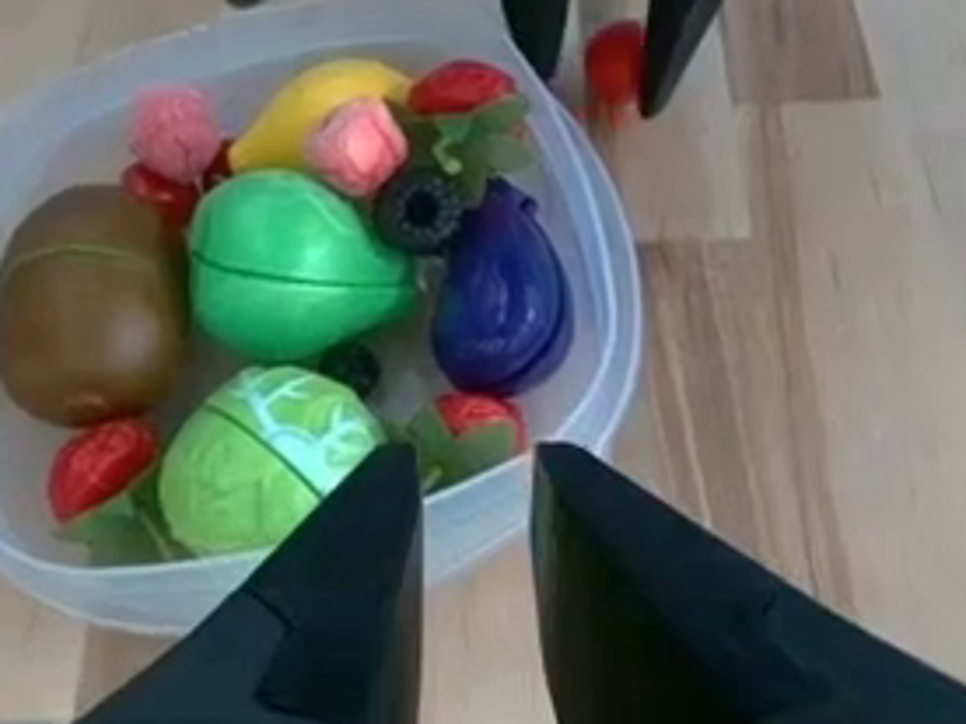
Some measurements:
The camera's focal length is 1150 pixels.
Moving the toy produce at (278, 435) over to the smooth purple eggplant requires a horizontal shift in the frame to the right.
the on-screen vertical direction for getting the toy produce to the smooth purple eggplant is up
